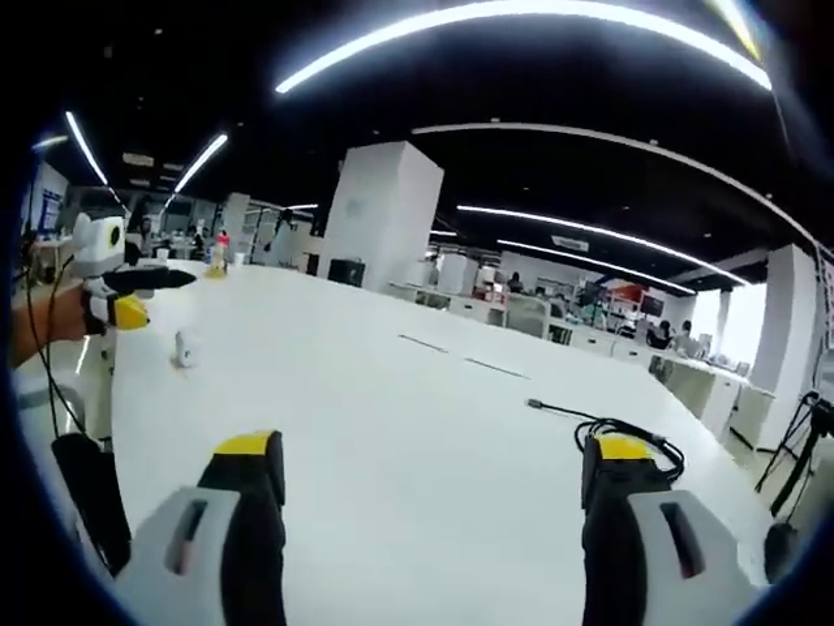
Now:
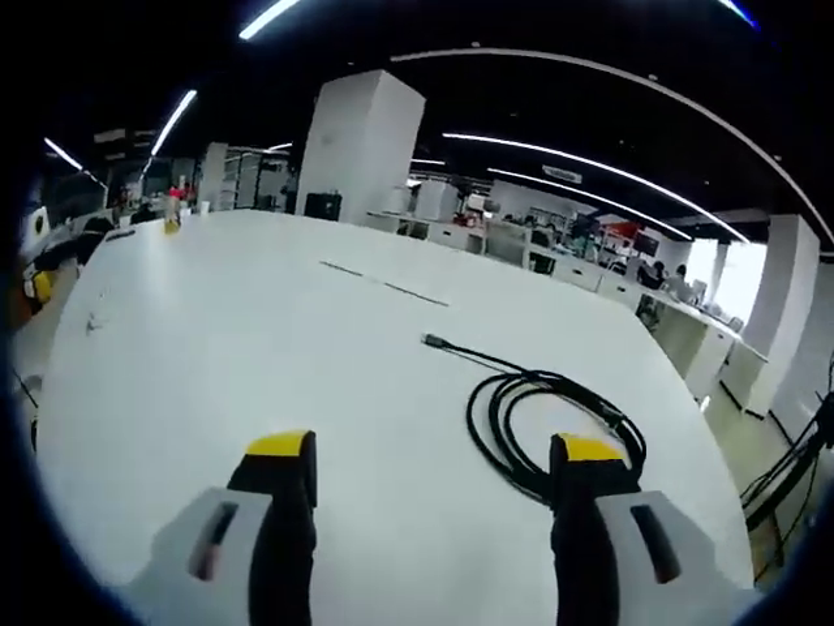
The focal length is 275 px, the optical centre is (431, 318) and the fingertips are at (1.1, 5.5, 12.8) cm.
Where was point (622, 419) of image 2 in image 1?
[663, 442]
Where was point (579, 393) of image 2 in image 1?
[631, 429]
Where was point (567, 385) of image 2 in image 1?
[623, 425]
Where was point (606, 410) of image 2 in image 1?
[653, 438]
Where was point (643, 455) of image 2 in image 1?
[679, 470]
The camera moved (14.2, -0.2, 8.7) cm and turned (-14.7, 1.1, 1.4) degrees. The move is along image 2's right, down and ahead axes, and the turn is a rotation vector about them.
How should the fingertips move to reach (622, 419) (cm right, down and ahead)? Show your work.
Same point in image 1: (663, 442)
Lens distortion: too large to triangulate
Depth by eye ≈ 20.8 cm
Right of the camera ≈ 18.5 cm
Down from the camera ≈ 9.8 cm
From the fingertips = (right, down, depth) − fingertips = (18.5, 9.8, 20.8) − (1.1, 5.5, 12.8) = (17.4, 4.3, 8.0) cm
Between the fingers? no
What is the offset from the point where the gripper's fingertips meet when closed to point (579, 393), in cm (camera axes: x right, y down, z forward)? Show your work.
Same point in image 1: (631, 429)
Lens distortion: too large to triangulate
Depth by eye ≈ 24.8 cm
Right of the camera ≈ 15.2 cm
Down from the camera ≈ 7.7 cm
From the fingertips = (right, down, depth) − fingertips = (15.2, 7.7, 24.8) − (1.1, 5.5, 12.8) = (14.1, 2.2, 12.0) cm
Between the fingers? no
